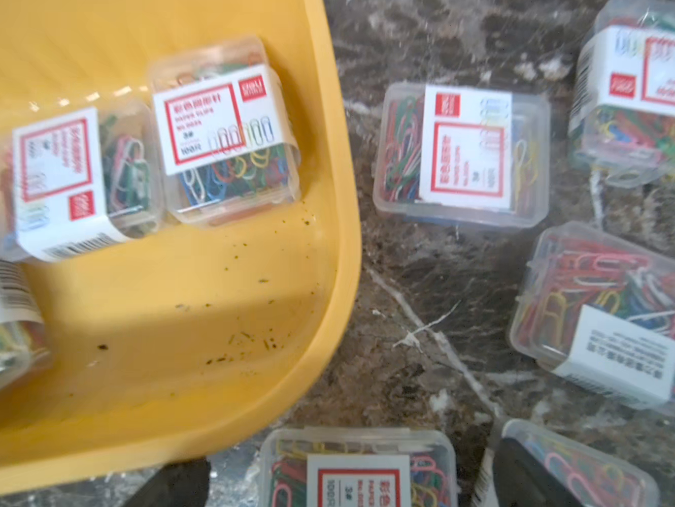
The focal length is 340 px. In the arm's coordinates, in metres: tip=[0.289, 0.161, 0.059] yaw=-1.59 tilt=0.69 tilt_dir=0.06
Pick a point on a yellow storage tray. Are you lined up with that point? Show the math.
Yellow storage tray: at (196, 323)
Spot straight below the gripper: (359, 432)
Offset right in the picture ≈ -0.072 m
Offset up in the picture ≈ 0.038 m
Picture right, in the arm's axes = (cos(yaw), sin(yaw)) = (cos(-1.59), sin(-1.59)) = (-0.019, -1.000)
Picture up, in the arm's axes = (-sin(yaw), cos(yaw)) = (1.000, -0.019)
Move = offset right * picture right + offset up * picture up = -0.072 * (-0.019, -1.000) + 0.038 * (1.000, -0.019) = (0.039, 0.071) m
Goal = tip + move = (0.289, 0.161) + (0.039, 0.071) = (0.328, 0.232) m
Distance to move = sqrt(0.039^2 + 0.071^2) = 0.081 m
Lined up (within 0.02 m)? 0.081 >= 0.02, so no
